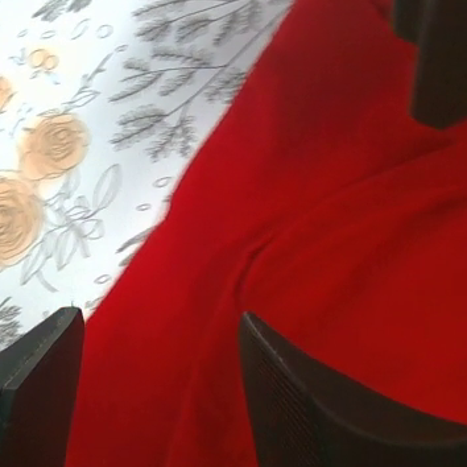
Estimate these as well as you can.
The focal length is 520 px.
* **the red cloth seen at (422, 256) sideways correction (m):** right: 0.099
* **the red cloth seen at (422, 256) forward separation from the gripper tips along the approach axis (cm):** 4.2
